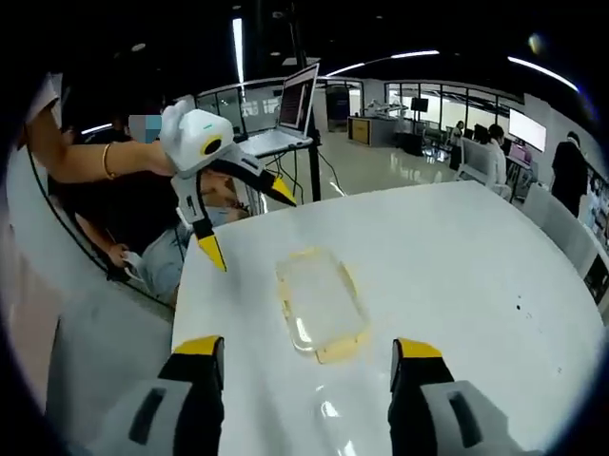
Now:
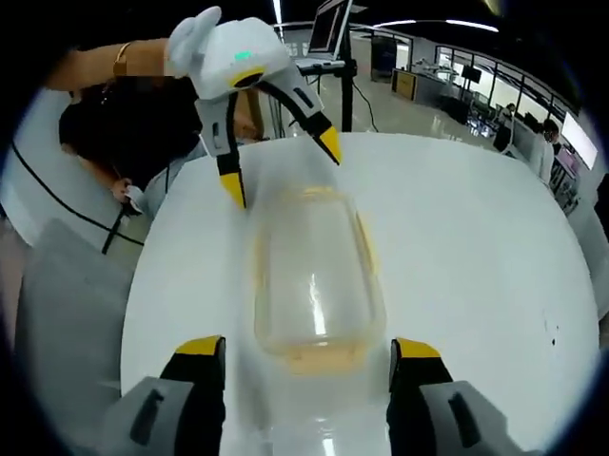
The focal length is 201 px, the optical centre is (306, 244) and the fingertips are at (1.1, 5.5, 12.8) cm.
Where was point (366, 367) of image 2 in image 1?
[364, 356]
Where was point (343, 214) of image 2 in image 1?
[330, 265]
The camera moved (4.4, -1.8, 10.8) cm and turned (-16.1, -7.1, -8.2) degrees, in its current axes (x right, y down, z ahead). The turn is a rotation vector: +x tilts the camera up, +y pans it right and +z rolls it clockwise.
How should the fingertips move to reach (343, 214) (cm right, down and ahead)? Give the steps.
In image 1: (330, 265)
Lens distortion: small
Without the rotation = (330, 265) rotated by (16.1, 7.1, 8.2) degrees = (357, 213)
Disparity in x = 357 - 343 = 14 px
Pixels from centre = 357 - 306 = 51 px
Depth = (focal length * move right - pixels from centre * move ahead) / disparity = (201 * 4.4 - 51 * 10.8) / 14 = (884.4 - 550.8) / 14 = 333.6 / 14 = 23.8 cm
Right of the camera = (x - centre x) * depth / focal length = (343 - 306) * 23.8 / 201 = 4.4 cm
Down from the camera = (y - centre y) * depth / focal length = (214 - 244) * 23.8 / 201 = -3.6 cm
Offset = (right, down, depth) - fingertips = (4.4, -3.6, 23.8) - (1.1, 5.5, 12.8) = (3.3, -9.1, 11.0) cm
Between the fingers? no
